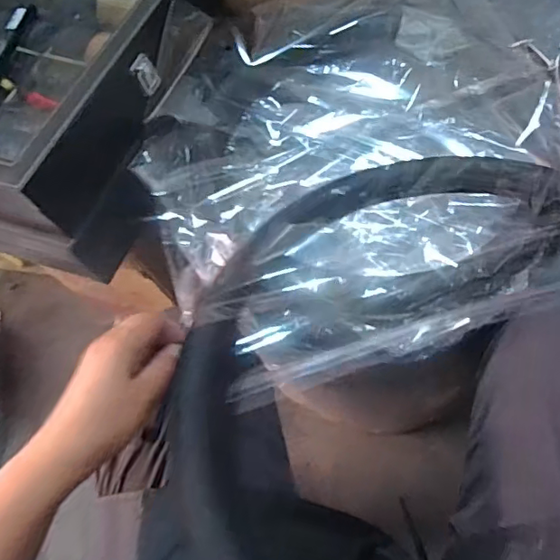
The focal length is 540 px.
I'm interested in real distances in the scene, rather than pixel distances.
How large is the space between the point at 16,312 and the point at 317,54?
69.8cm

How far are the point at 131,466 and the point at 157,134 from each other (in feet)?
1.017

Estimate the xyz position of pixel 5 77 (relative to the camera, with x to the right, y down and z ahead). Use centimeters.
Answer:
(-25.6, -19.9, 52.8)

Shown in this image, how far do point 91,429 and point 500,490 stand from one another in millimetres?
282

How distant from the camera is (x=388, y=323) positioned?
48.0cm

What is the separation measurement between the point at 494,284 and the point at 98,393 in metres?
0.320

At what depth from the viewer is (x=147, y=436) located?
44.9 cm

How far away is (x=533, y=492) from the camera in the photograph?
383mm

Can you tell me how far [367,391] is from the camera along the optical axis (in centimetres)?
82.0

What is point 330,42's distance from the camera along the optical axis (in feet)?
2.069

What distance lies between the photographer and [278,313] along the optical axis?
46.8 centimetres

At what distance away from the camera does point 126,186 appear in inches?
22.44

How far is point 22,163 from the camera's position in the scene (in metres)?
0.474

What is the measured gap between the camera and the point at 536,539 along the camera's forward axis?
370mm

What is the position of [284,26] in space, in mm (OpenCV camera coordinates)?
(9, -316, 628)

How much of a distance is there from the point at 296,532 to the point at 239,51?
19.12 inches

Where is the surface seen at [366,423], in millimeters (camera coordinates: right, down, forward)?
(134, 194, 825)
